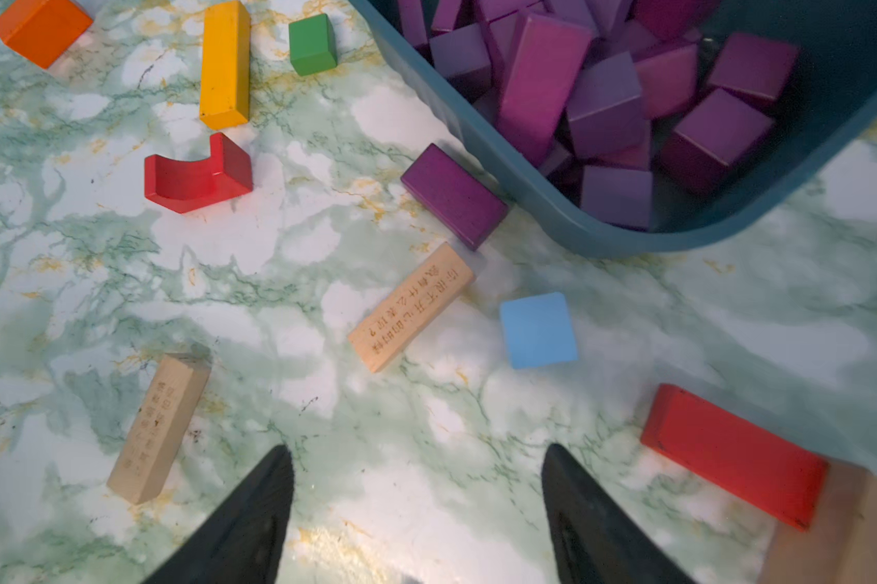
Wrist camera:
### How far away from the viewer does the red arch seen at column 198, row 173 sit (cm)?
approximately 23.2 centimeters

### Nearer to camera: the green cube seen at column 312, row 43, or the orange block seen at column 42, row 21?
the green cube

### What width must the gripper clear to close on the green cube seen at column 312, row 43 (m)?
approximately 0.032 meters

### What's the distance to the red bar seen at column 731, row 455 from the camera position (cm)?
approximately 15.1 centimeters

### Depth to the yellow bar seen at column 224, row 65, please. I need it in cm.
approximately 24.5 centimeters

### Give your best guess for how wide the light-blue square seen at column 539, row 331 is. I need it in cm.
approximately 3.1 centimeters

